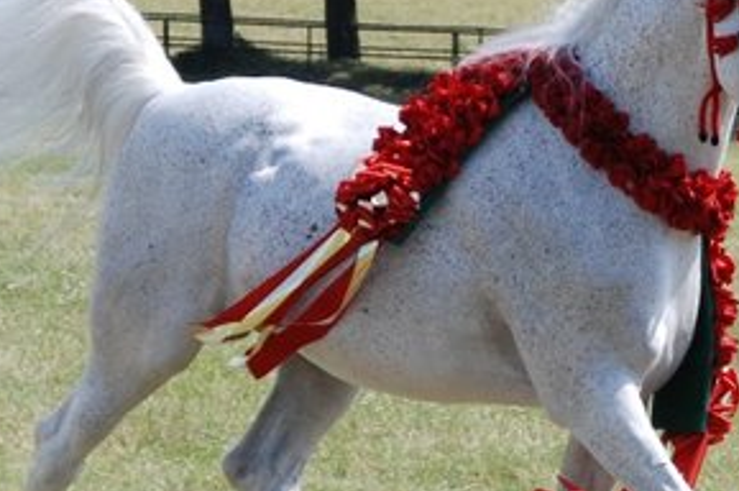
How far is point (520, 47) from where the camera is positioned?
25.8ft

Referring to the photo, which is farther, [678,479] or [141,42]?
[141,42]

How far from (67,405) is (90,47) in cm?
130

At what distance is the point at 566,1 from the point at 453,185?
0.68 metres

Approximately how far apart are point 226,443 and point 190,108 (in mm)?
4002

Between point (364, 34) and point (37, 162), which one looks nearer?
point (37, 162)

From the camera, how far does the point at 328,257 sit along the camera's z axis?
780cm

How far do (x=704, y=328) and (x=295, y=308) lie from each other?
3.86 ft

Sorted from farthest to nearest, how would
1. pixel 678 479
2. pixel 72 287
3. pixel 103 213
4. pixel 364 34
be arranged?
pixel 364 34
pixel 72 287
pixel 103 213
pixel 678 479

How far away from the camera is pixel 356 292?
7.80 m

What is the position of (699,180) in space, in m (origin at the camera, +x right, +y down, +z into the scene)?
(0.87, -0.17, 7.31)

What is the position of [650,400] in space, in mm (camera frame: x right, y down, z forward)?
(779, 429, 7679)

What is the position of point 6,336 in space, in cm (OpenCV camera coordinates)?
(-202, 50, 1540)

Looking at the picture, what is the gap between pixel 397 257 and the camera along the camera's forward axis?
25.4ft

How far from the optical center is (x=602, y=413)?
7.20m

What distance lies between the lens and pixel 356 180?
304 inches

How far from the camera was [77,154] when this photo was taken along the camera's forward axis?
9.24 m

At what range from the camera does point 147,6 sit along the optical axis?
6573 cm

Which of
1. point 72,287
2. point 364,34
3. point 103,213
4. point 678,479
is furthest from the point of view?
point 364,34

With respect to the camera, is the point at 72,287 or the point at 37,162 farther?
the point at 72,287

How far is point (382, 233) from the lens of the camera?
7668 millimetres

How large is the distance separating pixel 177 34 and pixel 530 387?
4696cm

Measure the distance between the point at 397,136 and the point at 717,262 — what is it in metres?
0.96
